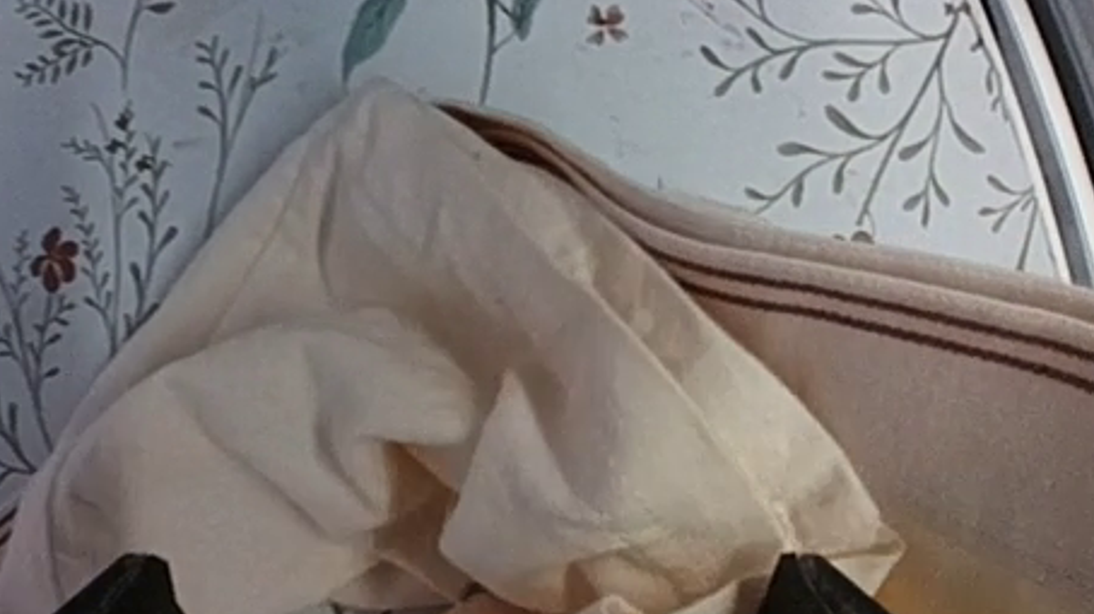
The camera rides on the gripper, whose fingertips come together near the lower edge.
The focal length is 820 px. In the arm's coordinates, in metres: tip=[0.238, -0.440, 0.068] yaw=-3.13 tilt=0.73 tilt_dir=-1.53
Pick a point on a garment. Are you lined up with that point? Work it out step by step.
Garment: pixel (444, 369)
Spot straight below the gripper: (475, 579)
Gap right in the picture ≈ -0.005 m
Gap up in the picture ≈ 0.033 m
Picture right, in the arm's axes = (cos(yaw), sin(yaw)) = (cos(-3.13), sin(-3.13)) = (-1.000, -0.012)
Picture up, in the arm's axes = (-sin(yaw), cos(yaw)) = (0.012, -1.000)
Move = gap right × picture right + gap up × picture up = -0.005 × (-1.000, -0.012) + 0.033 × (0.012, -1.000) = (0.005, -0.033) m
Target = tip + move = (0.238, -0.440) + (0.005, -0.033) = (0.243, -0.473) m
Distance to move = √(0.005² + (-0.033)²) = 0.033 m
Lined up (within 0.02 m)? 0.033 ≥ 0.02, so no
